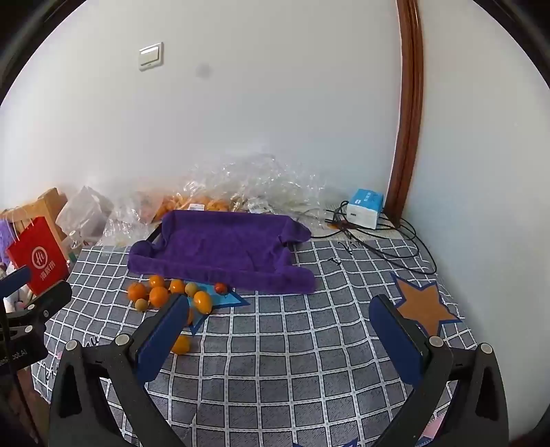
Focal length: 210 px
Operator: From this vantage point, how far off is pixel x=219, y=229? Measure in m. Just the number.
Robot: 0.522
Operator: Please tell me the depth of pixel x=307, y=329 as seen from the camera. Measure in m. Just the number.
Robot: 0.307
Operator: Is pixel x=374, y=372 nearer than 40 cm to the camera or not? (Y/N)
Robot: Y
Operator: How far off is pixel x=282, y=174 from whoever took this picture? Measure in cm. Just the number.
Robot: 56.2
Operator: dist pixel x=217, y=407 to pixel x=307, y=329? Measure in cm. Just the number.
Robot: 18.1
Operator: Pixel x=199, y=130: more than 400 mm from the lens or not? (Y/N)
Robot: Y
